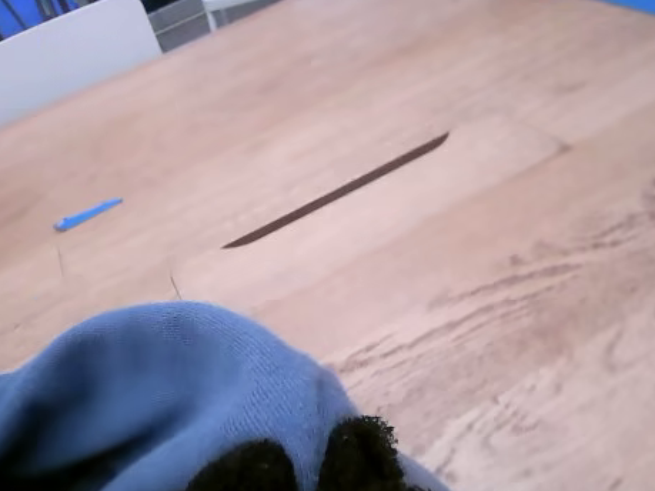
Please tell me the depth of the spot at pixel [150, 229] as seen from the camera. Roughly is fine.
Approximately 0.44 metres.
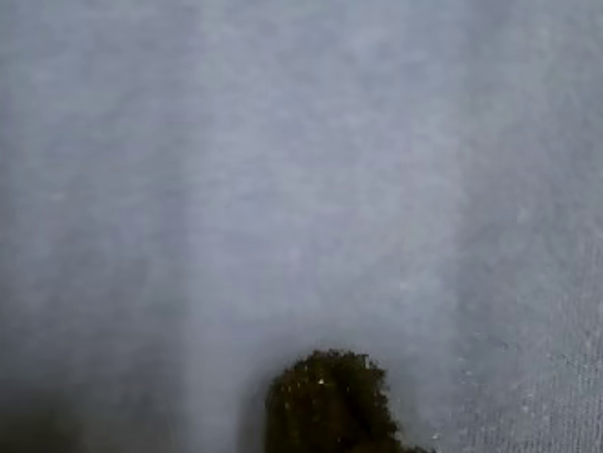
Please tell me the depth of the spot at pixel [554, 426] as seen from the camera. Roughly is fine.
Approximately 0.11 metres.
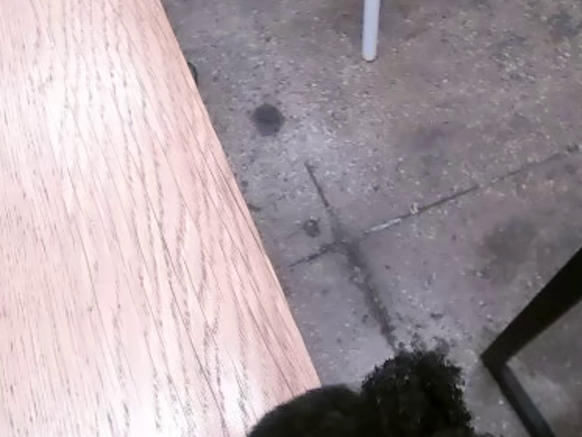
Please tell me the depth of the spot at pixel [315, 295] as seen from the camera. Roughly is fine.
Approximately 0.73 metres.
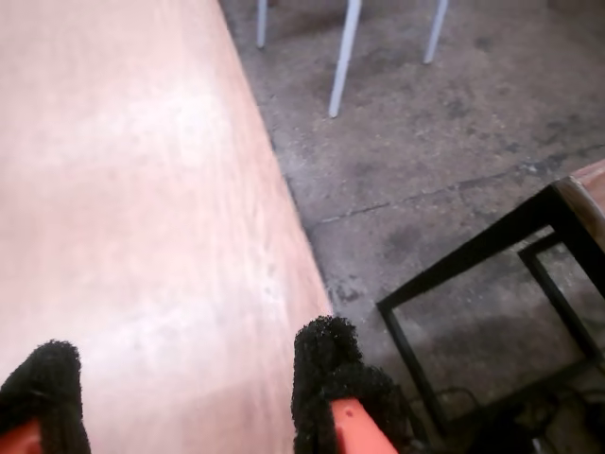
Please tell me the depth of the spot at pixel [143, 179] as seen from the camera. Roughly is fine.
Approximately 0.16 metres.
